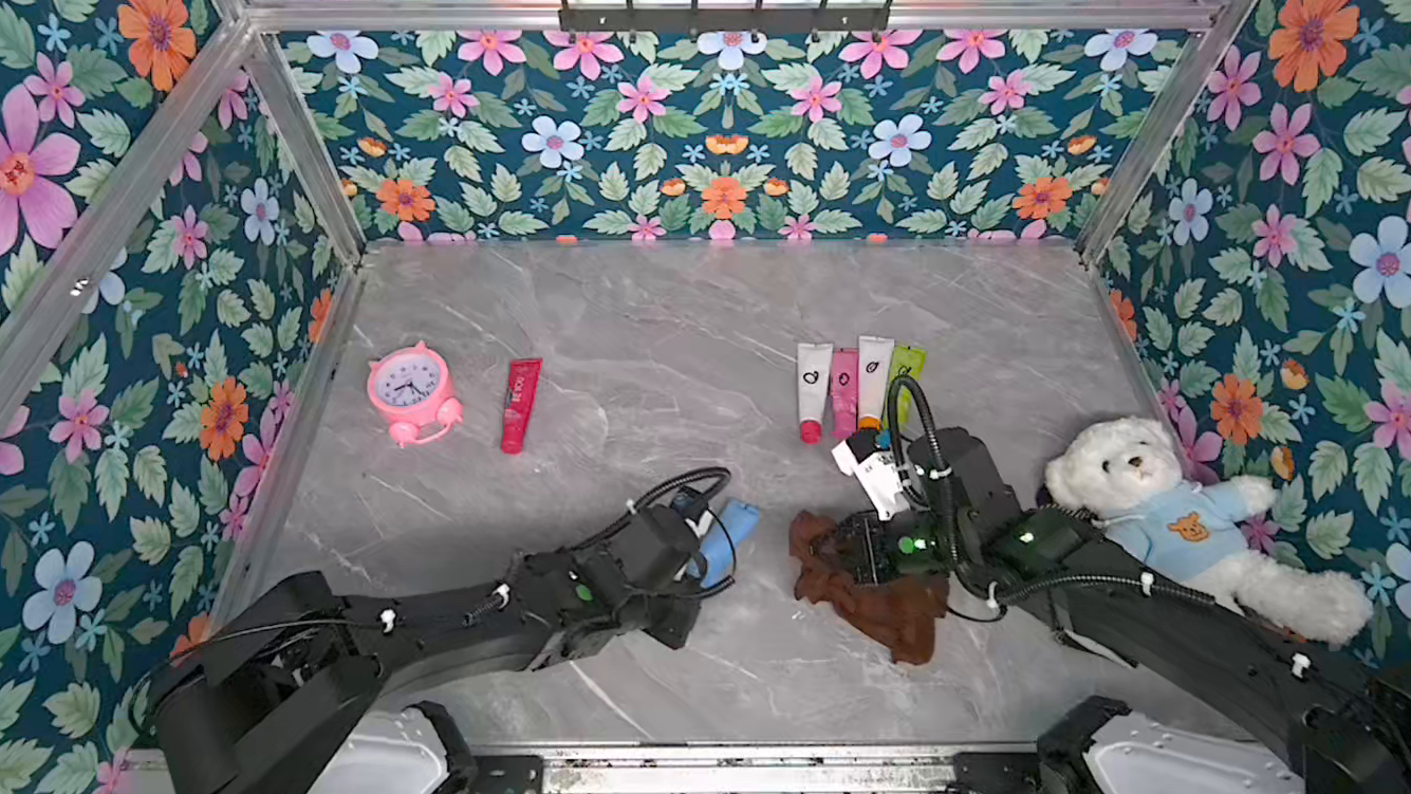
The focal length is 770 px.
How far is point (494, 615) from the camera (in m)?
0.551
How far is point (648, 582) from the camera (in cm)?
68.2
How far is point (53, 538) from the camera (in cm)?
69.8
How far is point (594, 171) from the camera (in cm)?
115.3
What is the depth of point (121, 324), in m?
0.782
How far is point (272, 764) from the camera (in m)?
0.417
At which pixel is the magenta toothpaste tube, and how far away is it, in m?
(524, 376), 1.055 m
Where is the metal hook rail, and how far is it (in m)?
(630, 18), 0.932 m
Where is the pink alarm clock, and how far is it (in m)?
(411, 387), 1.026 m
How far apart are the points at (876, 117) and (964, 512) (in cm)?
61.8
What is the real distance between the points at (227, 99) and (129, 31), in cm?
15.5
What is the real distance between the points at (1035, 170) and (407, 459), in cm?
98.0
